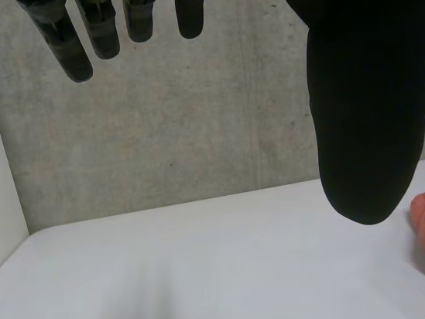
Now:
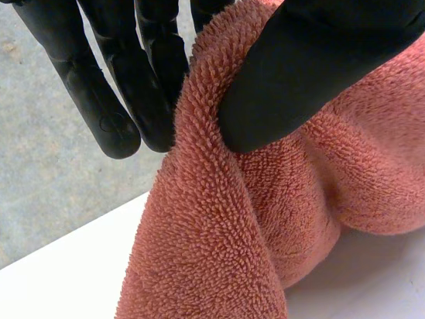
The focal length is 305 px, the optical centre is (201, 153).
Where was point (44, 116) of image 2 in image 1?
[139, 101]
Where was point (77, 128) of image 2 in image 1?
[163, 120]
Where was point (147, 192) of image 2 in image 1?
[207, 199]
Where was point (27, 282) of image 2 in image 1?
[81, 246]
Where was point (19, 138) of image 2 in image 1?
[112, 114]
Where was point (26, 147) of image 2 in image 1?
[115, 124]
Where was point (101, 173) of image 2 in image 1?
[171, 167]
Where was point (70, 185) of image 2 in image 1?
[141, 170]
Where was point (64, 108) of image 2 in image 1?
[158, 99]
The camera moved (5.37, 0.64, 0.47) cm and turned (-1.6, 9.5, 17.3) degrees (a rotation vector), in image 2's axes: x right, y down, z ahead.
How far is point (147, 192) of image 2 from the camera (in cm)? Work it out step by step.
In image 1: (207, 199)
Lens distortion: small
Without the rotation = (207, 199) rotated by (1.6, -9.5, -17.3) degrees = (169, 194)
Disparity in x = 169 - 147 = 22 px
Pixels from centre = 169 - 201 = -32 px
Depth = (focal length × move right - pixels from centre × move ahead) / disparity = (305 × 5.37 - (-32) × 0.47) / 22 = (1637.85 - (-15.04)) / 22 = 1652.89 / 22 = 75.1 cm
